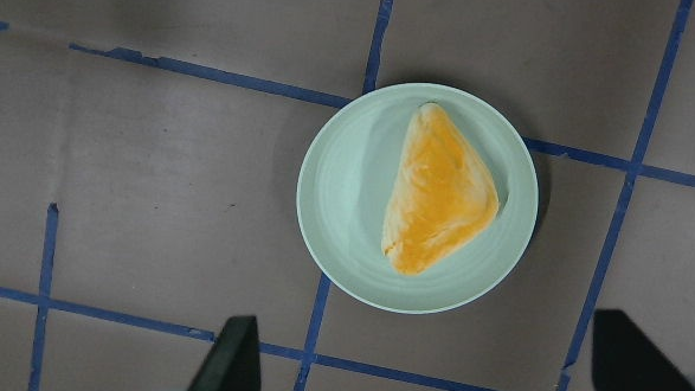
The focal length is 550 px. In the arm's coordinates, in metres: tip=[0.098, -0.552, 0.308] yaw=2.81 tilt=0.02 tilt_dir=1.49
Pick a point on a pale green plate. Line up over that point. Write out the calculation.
Pale green plate: at (348, 172)
Spot straight below the gripper: (397, 152)
Error right in the picture ≈ -0.040 m
Error up in the picture ≈ -0.016 m
Picture right, in the arm's axes = (cos(yaw), sin(yaw)) = (cos(2.81), sin(2.81)) = (-0.946, 0.326)
Picture up, in the arm's axes = (-sin(yaw), cos(yaw)) = (-0.326, -0.946)
Move = error right × picture right + error up × picture up = -0.040 × (-0.946, 0.326) + (-0.016) × (-0.326, -0.946) = (0.043, 0.002) m
New position = tip + move = (0.098, -0.552) + (0.043, 0.002) = (0.141, -0.550) m
Length of the move = √(0.043² + 0.002²) = 0.043 m
Lined up already (within 0.02 m)? 0.043 ≥ 0.02, so no
